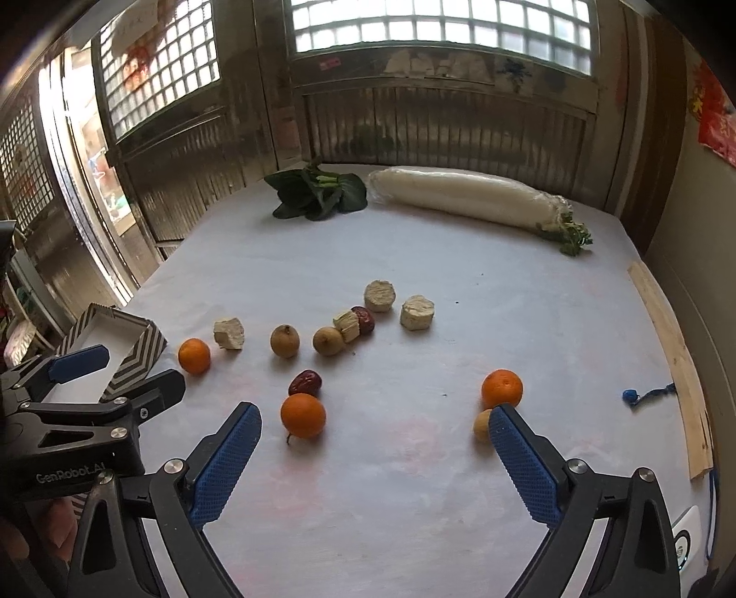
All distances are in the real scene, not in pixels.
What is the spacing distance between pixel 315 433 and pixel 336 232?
281 mm

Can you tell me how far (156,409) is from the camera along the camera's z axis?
0.101 metres

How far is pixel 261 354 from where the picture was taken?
0.810ft

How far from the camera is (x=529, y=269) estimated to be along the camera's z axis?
0.300 metres

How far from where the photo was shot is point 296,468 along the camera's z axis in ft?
0.584

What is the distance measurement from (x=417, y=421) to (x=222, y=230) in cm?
44.6

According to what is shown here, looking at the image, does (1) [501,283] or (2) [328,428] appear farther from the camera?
(1) [501,283]

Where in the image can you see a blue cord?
[630,396]

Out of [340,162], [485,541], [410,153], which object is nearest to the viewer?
[485,541]

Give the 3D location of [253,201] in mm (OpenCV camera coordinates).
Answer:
(-237, -253, 503)

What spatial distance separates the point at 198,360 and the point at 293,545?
177 millimetres

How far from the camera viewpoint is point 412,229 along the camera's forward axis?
1.207ft

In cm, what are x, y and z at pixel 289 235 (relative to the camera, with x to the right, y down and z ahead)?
(-11.7, -13.1, 38.6)

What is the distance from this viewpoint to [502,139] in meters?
0.439

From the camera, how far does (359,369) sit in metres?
0.230

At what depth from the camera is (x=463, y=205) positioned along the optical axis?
0.367 meters

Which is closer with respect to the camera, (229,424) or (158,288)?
(229,424)

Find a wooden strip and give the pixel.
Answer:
(674, 368)

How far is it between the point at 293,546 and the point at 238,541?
0.041 metres
